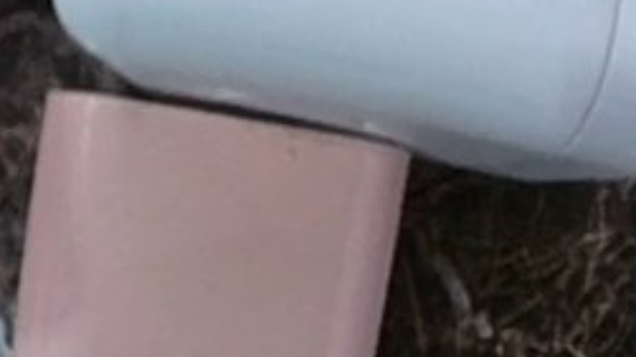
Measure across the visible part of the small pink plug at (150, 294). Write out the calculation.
True span ≈ 4.0 cm
Opposite edges: (21, 271), (377, 335)
Span in the image = √((377 - 21)² + (335 - 271)²) = 362 px
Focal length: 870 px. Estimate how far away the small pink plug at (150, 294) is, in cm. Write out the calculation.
Depth = focal length · true span / span in the image = 870 · 4.0 / 362 = 9.6 cm
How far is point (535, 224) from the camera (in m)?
0.119
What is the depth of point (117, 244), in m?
0.091
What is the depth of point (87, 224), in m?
0.091
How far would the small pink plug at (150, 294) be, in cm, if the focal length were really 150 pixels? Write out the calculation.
Depth = focal length · true span / span in the image = 150 · 4.0 / 362 = 1.7 cm
